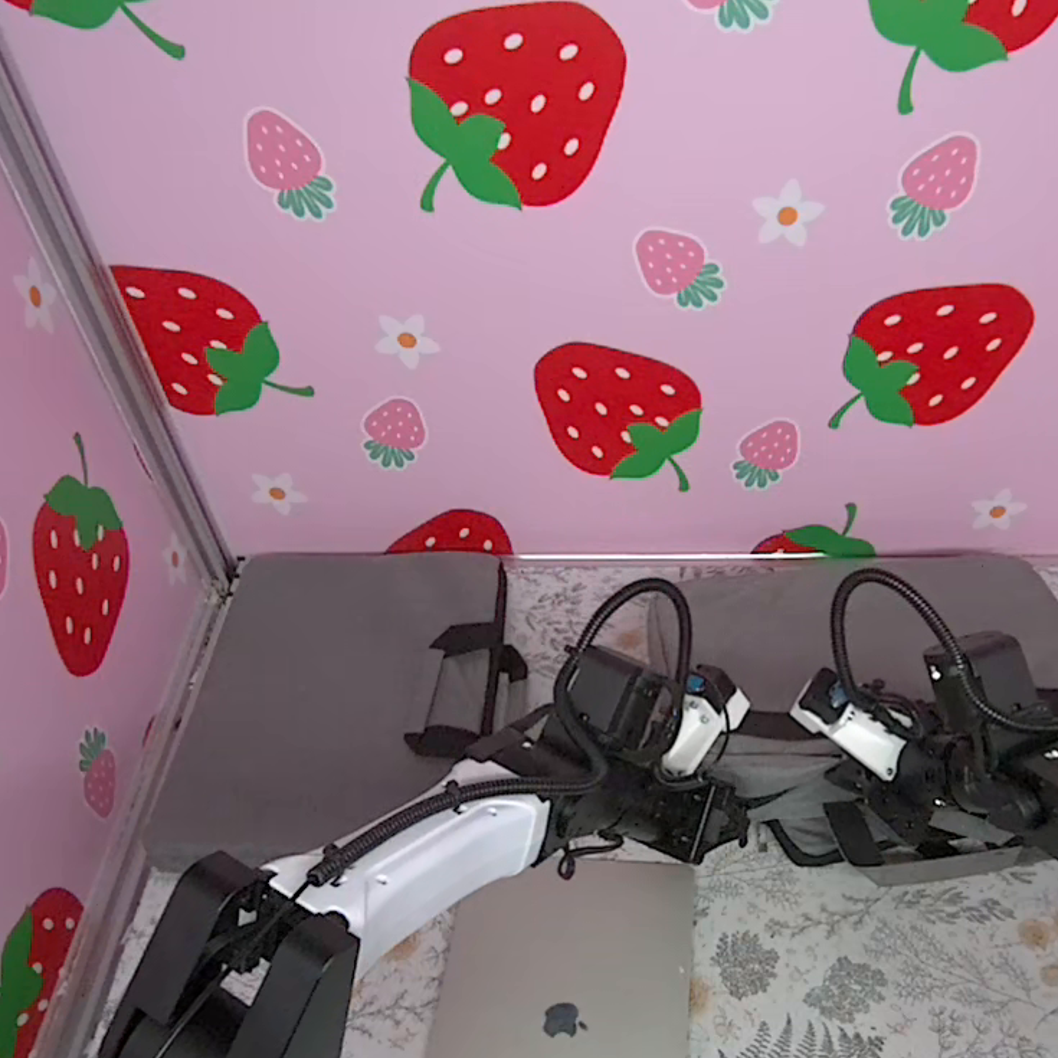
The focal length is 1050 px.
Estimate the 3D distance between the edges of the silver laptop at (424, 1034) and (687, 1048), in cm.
22.4
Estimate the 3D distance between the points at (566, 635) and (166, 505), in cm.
46.8
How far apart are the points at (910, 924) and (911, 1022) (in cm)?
9.0
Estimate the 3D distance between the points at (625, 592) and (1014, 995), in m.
0.503
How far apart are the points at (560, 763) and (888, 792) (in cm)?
26.8
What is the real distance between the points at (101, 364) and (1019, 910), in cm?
101.6
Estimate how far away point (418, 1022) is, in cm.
90.0
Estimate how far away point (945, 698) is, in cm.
74.2
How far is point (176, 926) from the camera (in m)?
0.483
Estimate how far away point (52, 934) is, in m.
0.950
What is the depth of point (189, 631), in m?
1.235
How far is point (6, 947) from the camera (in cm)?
88.0
